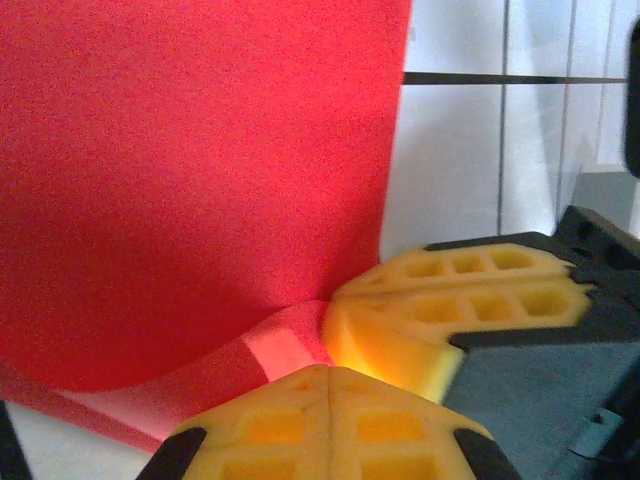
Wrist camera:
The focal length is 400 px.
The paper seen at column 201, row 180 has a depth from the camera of 8.1 centimeters.
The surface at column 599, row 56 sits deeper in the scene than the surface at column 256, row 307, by 19.4 centimeters.
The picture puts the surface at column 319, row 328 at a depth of 11.2 centimeters.
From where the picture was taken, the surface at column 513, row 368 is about 8.0 centimeters away.
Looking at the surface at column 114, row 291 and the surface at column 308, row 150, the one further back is the surface at column 308, row 150.
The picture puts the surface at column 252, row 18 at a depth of 8.3 centimeters.
